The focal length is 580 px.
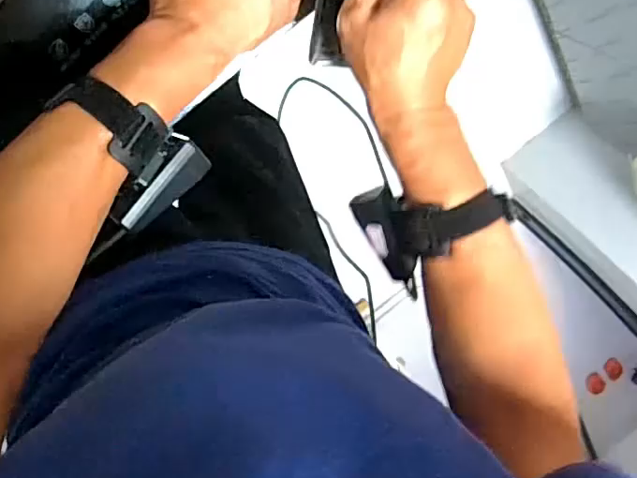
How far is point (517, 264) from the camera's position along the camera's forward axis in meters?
0.37

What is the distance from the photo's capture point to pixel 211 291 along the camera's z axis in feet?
1.43

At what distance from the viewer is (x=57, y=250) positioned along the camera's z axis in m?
0.28

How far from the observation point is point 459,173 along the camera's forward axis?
38.1 centimetres

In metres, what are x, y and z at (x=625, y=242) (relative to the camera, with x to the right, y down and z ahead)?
(0.824, -0.011, 1.391)

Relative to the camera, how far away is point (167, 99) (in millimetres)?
321

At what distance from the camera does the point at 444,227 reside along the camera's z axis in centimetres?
37.5

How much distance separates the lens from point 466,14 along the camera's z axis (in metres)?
0.36

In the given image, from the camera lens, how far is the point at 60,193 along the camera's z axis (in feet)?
0.90

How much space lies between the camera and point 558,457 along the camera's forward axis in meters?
0.32
